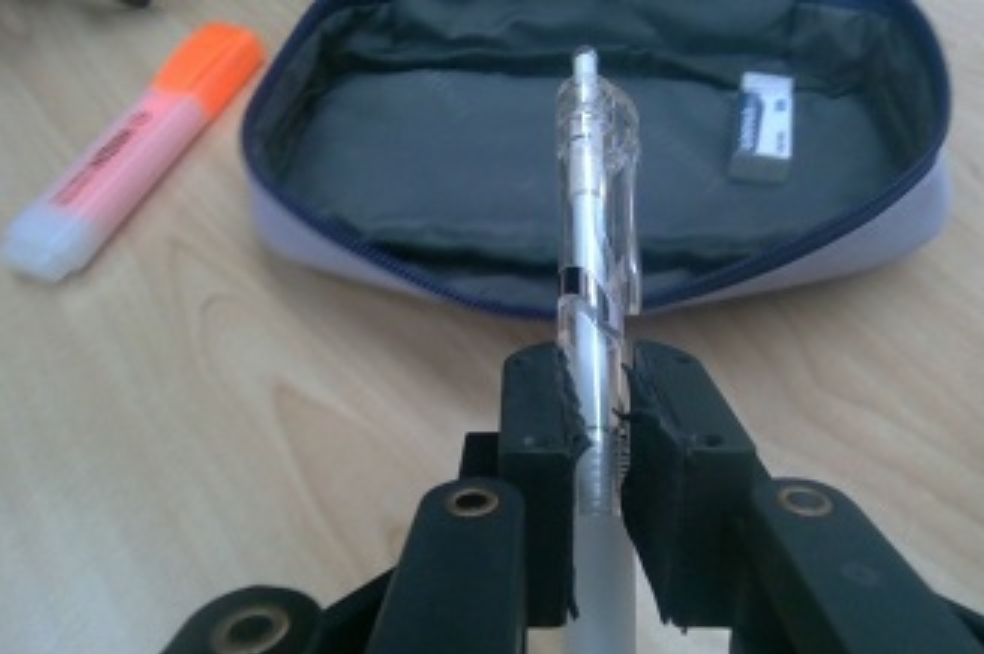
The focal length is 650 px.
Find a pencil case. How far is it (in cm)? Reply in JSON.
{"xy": [400, 160], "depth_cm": 21.9}
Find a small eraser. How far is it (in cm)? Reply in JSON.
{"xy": [763, 127], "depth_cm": 21.2}
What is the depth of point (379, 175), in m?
0.214
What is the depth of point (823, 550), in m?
0.062
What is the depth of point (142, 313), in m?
0.205
